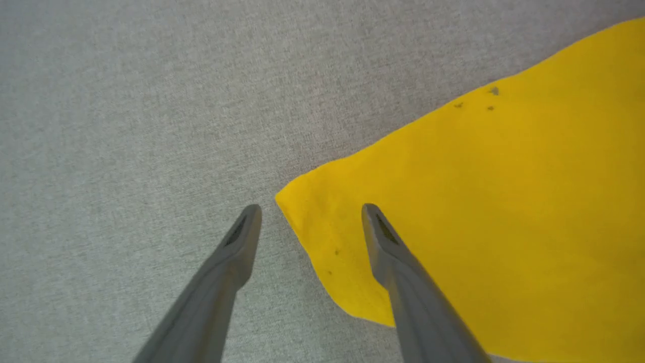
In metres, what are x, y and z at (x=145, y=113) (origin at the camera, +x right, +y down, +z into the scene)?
(-0.094, -0.043, 0.129)

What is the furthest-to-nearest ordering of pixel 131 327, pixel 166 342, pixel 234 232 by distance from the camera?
pixel 131 327 > pixel 234 232 > pixel 166 342

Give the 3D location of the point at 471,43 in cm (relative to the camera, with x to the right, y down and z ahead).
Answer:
(7.9, -7.9, 12.8)

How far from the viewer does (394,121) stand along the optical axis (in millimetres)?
124

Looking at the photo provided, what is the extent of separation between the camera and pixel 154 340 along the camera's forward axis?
5.2cm

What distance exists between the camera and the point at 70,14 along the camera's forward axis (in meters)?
0.138

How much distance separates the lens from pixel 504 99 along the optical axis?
0.404 feet

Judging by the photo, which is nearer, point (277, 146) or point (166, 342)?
point (166, 342)

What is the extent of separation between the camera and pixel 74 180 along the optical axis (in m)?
0.128

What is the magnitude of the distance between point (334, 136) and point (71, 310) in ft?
0.548

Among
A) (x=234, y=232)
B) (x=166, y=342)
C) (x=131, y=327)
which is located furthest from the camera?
(x=131, y=327)

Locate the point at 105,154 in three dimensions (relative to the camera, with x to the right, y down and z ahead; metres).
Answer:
(-0.116, -0.021, 0.128)

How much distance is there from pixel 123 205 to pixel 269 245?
80 mm

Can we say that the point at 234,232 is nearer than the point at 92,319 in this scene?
Yes

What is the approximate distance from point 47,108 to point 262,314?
0.548ft

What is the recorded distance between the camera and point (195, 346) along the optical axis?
0.052 metres

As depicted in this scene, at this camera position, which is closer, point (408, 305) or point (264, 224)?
point (408, 305)

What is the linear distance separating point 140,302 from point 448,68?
0.199 metres

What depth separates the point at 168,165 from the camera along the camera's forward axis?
0.126 meters

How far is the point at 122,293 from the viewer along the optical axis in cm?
12.3

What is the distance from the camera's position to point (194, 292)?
64 mm

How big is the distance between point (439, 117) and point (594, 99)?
83 millimetres

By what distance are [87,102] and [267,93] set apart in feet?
0.332
